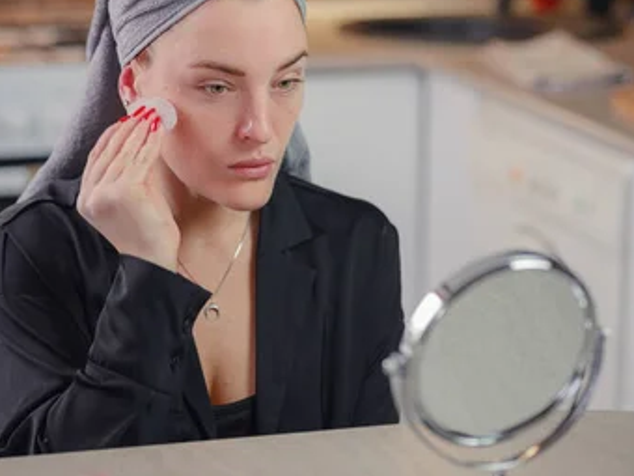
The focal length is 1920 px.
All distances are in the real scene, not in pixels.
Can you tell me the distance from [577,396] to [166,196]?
0.63 m

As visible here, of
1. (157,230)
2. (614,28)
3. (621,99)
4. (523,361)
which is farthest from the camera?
(614,28)

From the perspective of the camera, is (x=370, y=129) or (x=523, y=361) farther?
(x=370, y=129)

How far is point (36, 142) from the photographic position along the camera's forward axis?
162 inches

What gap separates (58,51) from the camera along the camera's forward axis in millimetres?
4233

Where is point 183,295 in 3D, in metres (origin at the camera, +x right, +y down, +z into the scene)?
(-0.13, 0.06, 1.89)

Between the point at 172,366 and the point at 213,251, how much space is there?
244 mm

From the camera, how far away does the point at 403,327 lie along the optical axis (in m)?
2.23

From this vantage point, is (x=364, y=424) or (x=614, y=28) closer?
(x=364, y=424)

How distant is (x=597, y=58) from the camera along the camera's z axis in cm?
404

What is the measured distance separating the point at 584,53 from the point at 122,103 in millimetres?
2108

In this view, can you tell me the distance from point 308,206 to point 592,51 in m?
2.01

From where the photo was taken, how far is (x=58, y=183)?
2.12 meters

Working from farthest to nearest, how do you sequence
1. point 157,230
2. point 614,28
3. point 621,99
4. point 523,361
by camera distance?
point 614,28
point 621,99
point 157,230
point 523,361

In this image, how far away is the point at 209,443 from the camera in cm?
182

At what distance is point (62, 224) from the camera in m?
2.08

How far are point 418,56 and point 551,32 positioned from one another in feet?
1.28

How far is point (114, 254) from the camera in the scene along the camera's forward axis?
6.77 feet

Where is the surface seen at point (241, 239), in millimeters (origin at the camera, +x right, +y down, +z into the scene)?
(-84, 2, 2133)

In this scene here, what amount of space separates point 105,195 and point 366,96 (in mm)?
2457

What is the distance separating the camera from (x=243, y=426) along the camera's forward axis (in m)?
2.09

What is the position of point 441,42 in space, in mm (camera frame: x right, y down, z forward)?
(288, -454, 4465)

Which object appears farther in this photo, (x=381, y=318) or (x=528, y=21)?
(x=528, y=21)
